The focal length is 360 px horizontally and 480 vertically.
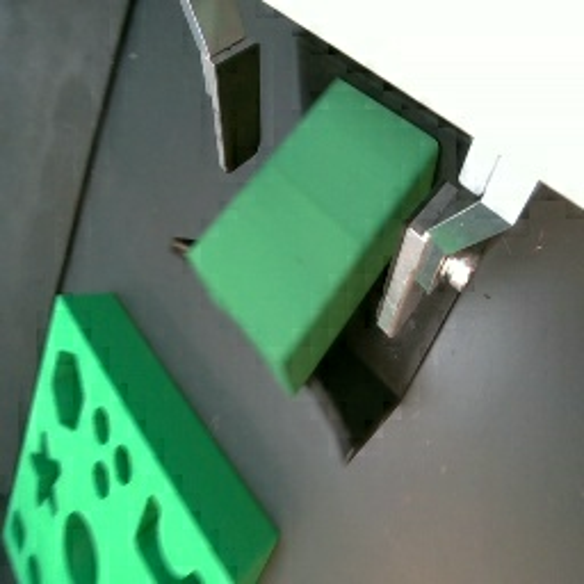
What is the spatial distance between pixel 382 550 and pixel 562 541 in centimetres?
8.7

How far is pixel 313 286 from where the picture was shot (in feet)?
0.46

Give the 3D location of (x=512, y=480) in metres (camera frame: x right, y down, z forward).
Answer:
(0.110, 0.068, 0.172)

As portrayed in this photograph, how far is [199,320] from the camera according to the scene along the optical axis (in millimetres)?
281

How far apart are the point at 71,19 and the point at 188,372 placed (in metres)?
0.25

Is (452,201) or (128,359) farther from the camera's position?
(128,359)

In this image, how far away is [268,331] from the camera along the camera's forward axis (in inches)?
5.29

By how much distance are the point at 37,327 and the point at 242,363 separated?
0.927 ft

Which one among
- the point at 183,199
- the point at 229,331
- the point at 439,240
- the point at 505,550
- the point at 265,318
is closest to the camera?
the point at 439,240

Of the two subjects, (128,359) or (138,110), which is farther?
(138,110)

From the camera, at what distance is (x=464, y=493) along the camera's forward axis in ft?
0.60

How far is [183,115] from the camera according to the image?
0.944ft

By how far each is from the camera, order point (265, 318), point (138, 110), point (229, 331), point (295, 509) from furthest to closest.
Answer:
point (138, 110), point (229, 331), point (295, 509), point (265, 318)

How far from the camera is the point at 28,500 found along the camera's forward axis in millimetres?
337

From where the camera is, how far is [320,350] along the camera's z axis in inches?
5.92

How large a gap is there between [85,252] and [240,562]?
28.1 centimetres

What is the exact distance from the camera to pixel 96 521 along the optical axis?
0.905 feet

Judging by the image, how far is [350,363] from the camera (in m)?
0.19

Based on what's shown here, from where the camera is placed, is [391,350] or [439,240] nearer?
[439,240]

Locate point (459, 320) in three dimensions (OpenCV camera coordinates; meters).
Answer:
(0.090, 0.010, 0.183)

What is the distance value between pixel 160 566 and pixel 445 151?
26.4 centimetres

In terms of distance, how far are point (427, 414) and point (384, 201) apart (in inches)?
3.76

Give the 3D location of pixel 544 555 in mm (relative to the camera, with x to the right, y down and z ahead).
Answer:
(121, 92, 166)
